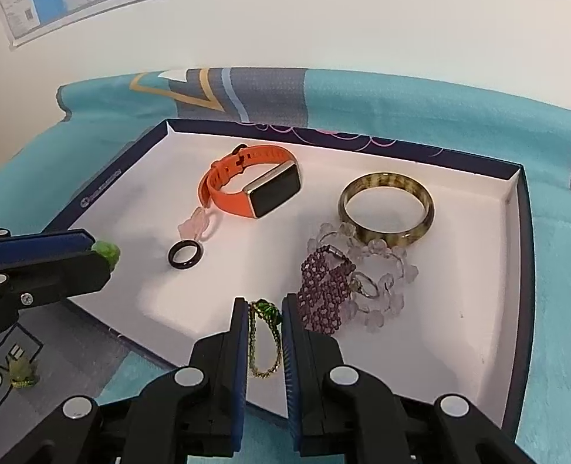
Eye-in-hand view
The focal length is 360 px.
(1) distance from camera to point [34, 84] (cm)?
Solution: About 54.5cm.
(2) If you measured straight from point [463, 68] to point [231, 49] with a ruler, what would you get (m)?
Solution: 0.227m
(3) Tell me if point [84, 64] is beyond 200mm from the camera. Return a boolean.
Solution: true
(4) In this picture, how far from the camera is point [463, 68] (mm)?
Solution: Around 248mm.
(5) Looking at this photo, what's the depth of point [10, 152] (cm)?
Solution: That's 86.2cm.
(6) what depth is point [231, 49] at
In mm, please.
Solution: About 334mm.
